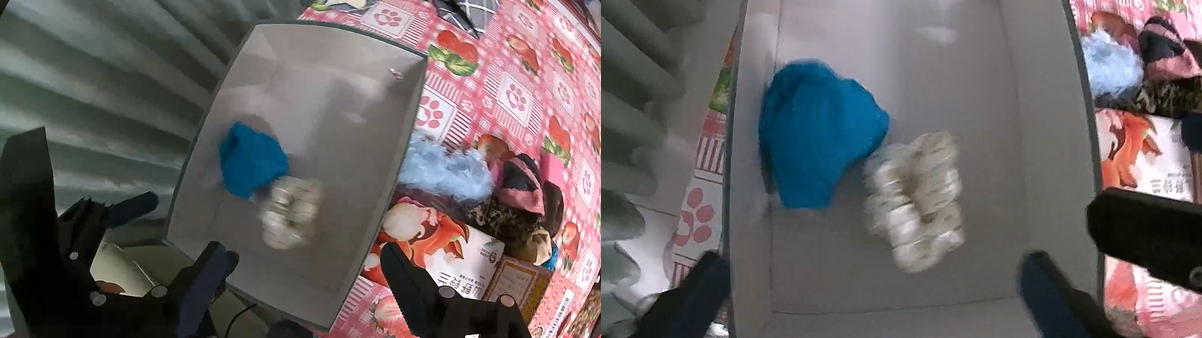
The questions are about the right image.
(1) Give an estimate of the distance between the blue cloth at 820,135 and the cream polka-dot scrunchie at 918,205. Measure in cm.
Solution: 7.6 centimetres
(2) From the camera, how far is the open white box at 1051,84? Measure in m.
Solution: 0.222 metres
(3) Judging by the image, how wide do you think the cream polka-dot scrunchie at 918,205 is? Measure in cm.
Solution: 6.2 centimetres
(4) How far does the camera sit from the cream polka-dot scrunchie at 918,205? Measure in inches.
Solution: 8.9 inches
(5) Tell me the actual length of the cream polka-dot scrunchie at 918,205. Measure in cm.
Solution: 8.8 centimetres
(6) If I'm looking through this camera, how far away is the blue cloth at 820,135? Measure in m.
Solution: 0.215 metres
